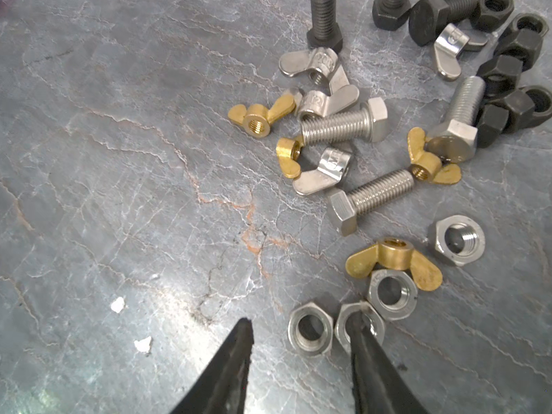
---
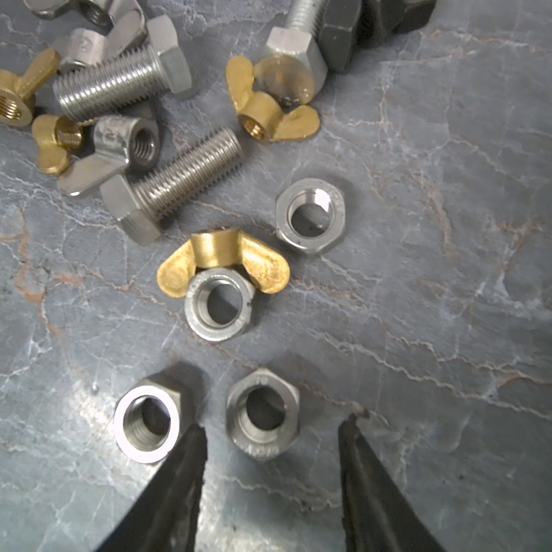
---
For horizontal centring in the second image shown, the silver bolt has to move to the right.
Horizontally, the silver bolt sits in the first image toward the right.
